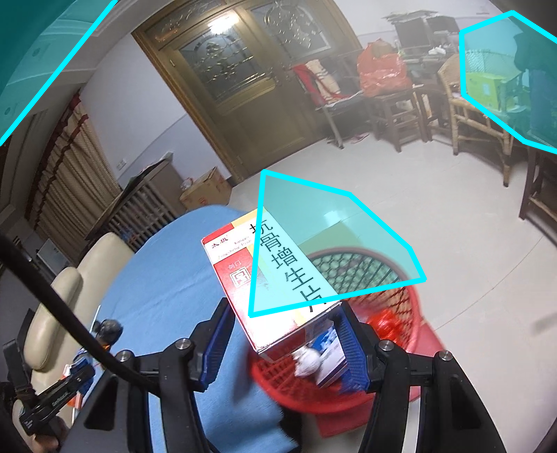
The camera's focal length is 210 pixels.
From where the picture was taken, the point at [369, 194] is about 1287mm away.
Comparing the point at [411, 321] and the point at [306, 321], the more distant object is the point at [411, 321].
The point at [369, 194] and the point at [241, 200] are 1357mm apart.
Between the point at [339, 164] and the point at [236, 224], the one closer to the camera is the point at [236, 224].
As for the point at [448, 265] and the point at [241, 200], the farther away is the point at [241, 200].
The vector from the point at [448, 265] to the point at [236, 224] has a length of 948mm.
